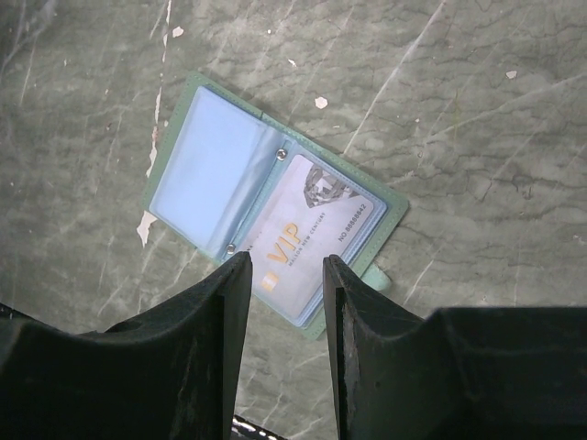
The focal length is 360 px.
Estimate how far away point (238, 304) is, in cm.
12.7
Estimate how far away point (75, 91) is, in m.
0.273
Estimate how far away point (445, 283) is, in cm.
19.8
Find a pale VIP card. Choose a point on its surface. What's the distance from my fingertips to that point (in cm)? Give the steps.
Where the fingertips would meet: pixel (292, 258), depth ≈ 14.9 cm
Pale VIP card: pixel (310, 217), depth ≈ 21.2 cm
Ahead = object depth − fingertip depth = 21.2 − 14.9 = 6.3 cm
Right of the fingertips ≈ 0.9 cm
Down from the fingertips ≈ -1.7 cm
Total distance = √(ahead² + right² + down²) = √(6.3² + 0.9² + (-1.7)²) = 6.6 cm
